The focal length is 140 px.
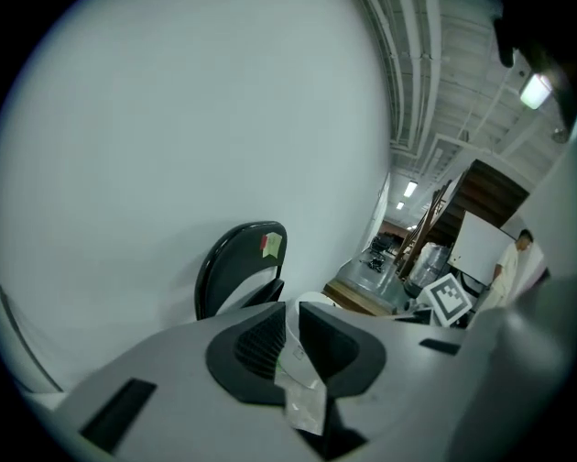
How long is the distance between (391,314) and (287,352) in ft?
5.314

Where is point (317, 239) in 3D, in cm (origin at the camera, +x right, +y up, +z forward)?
(20.0, -6.0, 94.5)

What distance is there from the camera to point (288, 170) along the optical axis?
19.34 inches

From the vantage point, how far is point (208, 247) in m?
0.373

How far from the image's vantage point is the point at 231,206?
1.251 feet

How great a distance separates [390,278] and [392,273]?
1.911 feet

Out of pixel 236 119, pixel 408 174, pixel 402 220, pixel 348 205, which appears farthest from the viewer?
pixel 402 220

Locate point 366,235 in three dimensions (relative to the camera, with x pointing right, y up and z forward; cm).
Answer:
(186.8, -9.4, 304.0)

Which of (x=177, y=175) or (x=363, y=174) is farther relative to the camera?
(x=363, y=174)

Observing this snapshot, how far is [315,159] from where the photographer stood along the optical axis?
580mm

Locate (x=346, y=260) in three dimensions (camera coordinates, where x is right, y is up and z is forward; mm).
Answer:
(1020, -523, 2290)

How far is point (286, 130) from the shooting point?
40.3 centimetres

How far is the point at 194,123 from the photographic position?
22.0 centimetres

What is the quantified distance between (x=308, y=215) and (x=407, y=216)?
6514 millimetres

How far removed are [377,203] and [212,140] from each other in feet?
9.936

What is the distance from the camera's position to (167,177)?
0.229m

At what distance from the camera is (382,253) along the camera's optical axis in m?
4.985

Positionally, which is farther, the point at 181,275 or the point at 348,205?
the point at 348,205

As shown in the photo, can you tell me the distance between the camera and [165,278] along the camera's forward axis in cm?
29.6

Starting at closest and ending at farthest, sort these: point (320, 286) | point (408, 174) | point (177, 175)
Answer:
point (177, 175) → point (320, 286) → point (408, 174)

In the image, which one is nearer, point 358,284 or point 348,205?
point 348,205

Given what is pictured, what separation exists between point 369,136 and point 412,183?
297.2 cm

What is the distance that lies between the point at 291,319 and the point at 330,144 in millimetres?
978
